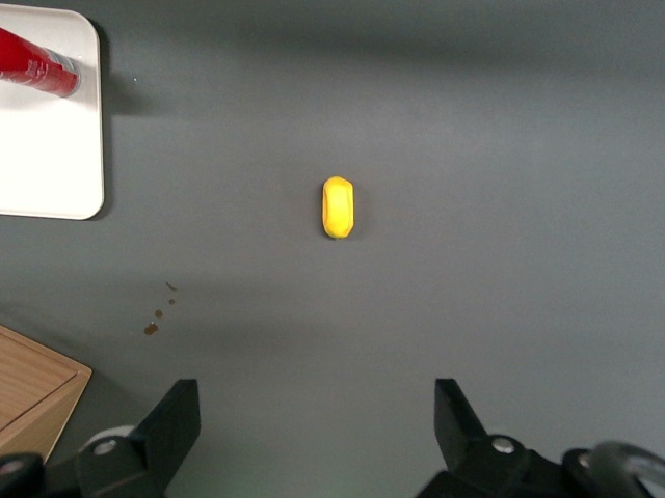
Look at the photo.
> Locate a bottle and estimate the distance from the camera (centimetres).
(36,62), 45 cm
> Any tray in view? Yes or no?
Yes
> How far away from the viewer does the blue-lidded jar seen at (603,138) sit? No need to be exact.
I can't spot any blue-lidded jar.
